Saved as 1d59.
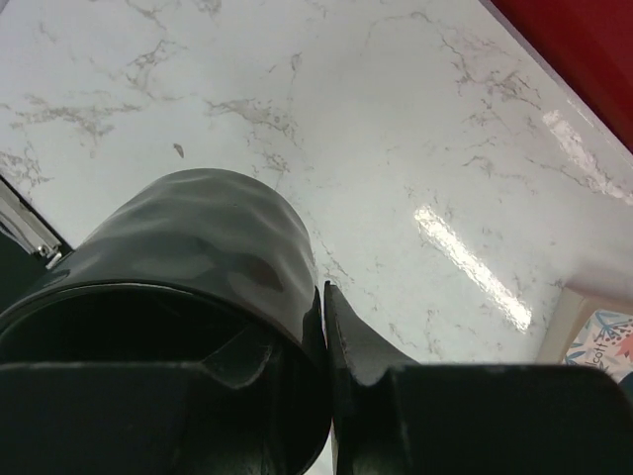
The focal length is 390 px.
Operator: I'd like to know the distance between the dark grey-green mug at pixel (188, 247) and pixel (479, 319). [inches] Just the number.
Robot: 10
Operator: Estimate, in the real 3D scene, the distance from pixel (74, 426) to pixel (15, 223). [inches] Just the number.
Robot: 15
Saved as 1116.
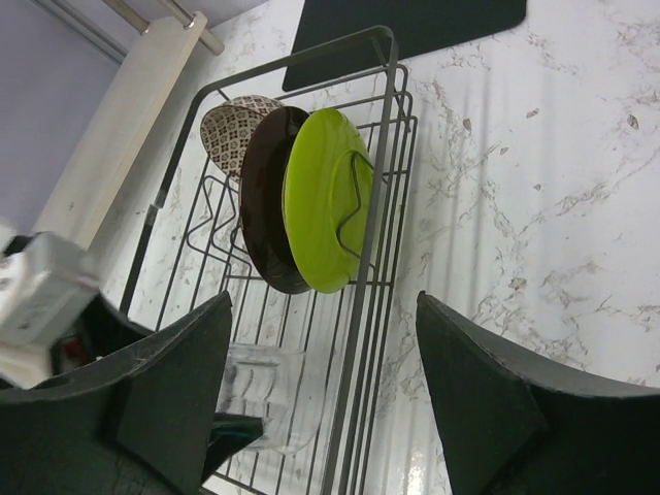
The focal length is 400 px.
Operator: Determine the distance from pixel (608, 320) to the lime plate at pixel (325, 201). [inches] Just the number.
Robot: 8
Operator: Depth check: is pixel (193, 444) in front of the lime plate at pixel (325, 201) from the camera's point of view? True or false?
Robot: true
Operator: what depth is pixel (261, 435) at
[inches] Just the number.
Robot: 11
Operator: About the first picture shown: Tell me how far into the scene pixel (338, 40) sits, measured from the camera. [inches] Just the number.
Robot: 11
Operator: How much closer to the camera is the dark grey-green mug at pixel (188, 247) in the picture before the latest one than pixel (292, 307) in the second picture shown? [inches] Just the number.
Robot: 13
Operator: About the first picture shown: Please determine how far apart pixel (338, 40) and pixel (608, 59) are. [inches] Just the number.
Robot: 7
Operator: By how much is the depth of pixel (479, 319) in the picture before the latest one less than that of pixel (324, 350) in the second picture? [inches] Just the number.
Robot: 4
